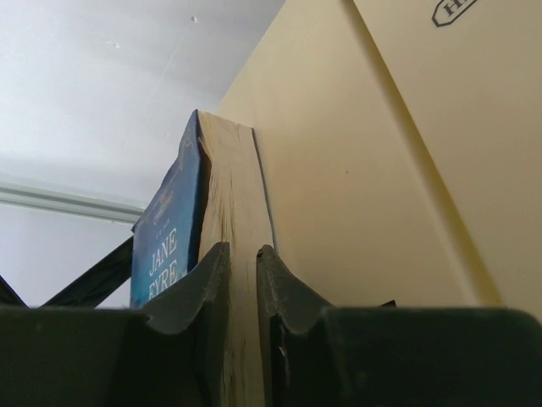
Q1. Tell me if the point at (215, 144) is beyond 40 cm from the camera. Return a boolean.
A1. False

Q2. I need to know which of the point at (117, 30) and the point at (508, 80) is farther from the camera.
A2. The point at (117, 30).

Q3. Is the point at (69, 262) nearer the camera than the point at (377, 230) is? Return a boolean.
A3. False

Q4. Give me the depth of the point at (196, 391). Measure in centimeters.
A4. 6.1 cm.

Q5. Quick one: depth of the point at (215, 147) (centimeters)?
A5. 18.0 cm.

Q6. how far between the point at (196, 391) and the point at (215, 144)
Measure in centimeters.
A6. 13.6 cm.

